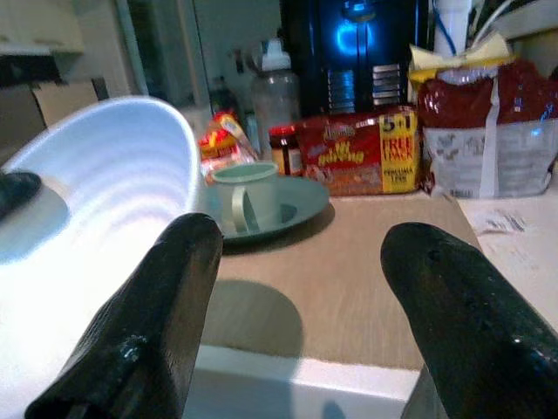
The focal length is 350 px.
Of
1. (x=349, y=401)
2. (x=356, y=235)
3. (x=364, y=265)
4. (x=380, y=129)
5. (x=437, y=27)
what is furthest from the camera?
(x=437, y=27)

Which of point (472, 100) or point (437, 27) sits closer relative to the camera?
point (472, 100)

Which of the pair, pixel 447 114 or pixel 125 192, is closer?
pixel 125 192

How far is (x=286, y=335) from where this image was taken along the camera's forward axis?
10.46 inches

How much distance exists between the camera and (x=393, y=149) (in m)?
0.496

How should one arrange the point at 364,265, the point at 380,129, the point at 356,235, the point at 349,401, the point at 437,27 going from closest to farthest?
1. the point at 349,401
2. the point at 364,265
3. the point at 356,235
4. the point at 380,129
5. the point at 437,27

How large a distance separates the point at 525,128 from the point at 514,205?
0.092 metres

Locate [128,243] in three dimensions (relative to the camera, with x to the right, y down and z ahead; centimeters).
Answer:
(-10.4, 2.7, 24.4)

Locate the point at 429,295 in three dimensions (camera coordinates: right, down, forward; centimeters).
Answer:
(3.3, 2.0, 7.9)

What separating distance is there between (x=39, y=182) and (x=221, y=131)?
1.223 ft

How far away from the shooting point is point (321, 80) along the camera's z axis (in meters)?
0.684

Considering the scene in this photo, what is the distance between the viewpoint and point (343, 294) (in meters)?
0.304

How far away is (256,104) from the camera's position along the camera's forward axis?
2.183 feet

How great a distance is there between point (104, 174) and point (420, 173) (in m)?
0.417

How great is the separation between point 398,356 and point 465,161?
1.026ft

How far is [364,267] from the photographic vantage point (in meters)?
0.340

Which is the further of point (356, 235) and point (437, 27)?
point (437, 27)

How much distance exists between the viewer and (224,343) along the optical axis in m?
0.266

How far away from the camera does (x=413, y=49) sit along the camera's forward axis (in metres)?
0.611

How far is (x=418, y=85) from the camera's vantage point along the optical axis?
0.542 metres

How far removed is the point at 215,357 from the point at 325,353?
78mm

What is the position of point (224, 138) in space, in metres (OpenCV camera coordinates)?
(-0.089, -0.108, 0.580)

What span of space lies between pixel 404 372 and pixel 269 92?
533mm
